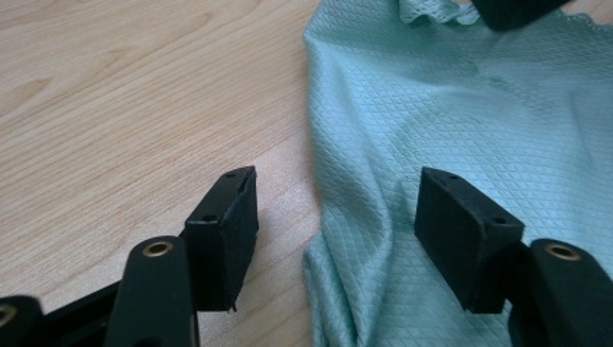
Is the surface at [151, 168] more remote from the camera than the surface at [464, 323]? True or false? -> true
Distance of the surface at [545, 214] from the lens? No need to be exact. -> around 10 cm
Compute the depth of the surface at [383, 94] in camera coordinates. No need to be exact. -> around 12 cm
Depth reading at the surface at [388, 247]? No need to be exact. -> around 9 cm
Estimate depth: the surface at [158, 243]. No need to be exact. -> around 6 cm
